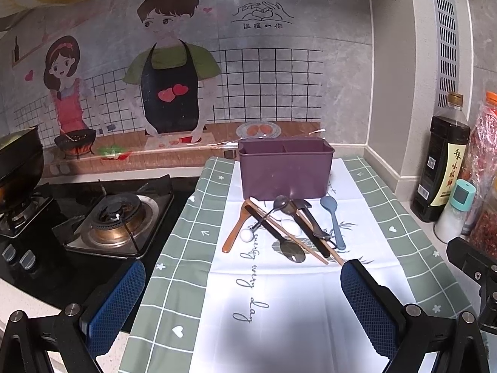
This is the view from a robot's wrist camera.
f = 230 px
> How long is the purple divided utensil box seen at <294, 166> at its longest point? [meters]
Around 0.180 m
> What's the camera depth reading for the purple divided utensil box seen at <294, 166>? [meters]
Around 0.440 m
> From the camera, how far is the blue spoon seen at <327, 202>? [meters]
Around 0.456 m
